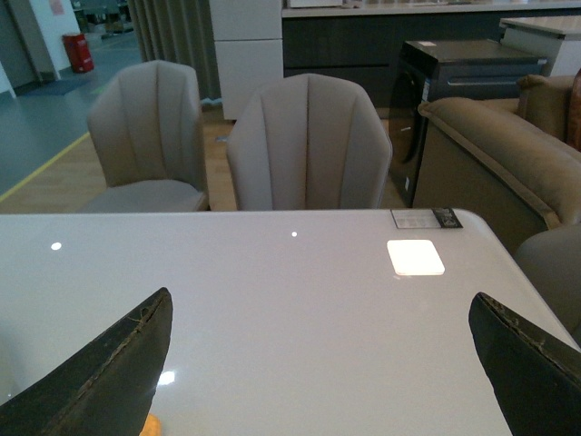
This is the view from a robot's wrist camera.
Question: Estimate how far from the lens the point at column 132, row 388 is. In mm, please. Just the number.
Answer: 80

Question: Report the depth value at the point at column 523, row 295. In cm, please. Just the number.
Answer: 60.8

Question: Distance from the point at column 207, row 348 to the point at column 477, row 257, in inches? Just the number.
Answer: 20.7

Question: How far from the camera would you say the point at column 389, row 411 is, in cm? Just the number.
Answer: 44.6

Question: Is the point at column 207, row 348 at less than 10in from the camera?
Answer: no

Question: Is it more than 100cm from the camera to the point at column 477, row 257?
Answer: no

